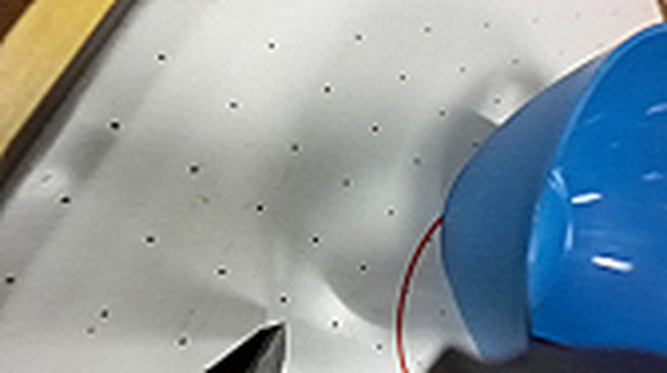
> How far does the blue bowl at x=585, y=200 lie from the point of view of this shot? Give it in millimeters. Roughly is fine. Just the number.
191
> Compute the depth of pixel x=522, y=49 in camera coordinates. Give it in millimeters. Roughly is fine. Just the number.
180
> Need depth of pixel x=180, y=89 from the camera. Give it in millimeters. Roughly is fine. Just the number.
114
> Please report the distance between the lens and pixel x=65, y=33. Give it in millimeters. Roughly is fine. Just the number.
88
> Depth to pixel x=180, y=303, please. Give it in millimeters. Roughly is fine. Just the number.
117
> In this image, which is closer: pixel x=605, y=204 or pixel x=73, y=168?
pixel x=73, y=168
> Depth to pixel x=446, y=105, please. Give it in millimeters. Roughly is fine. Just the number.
161
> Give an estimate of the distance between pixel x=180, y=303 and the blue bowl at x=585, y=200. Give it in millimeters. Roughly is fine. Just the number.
201
